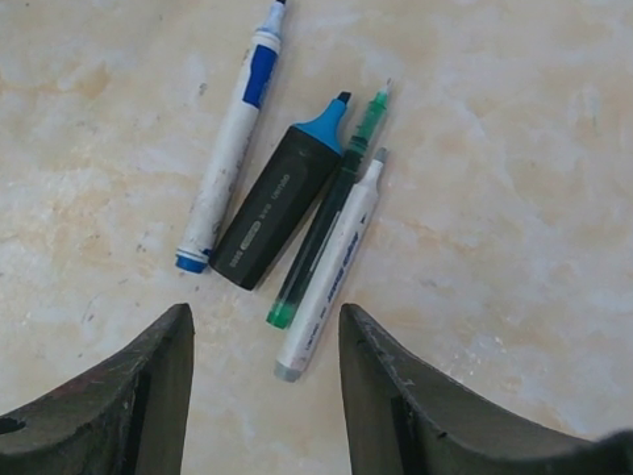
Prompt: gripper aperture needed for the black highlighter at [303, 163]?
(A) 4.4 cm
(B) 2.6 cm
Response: B

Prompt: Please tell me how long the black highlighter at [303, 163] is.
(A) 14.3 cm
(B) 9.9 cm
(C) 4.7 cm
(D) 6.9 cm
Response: B

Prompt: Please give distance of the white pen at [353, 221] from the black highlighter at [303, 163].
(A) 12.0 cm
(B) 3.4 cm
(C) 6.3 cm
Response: B

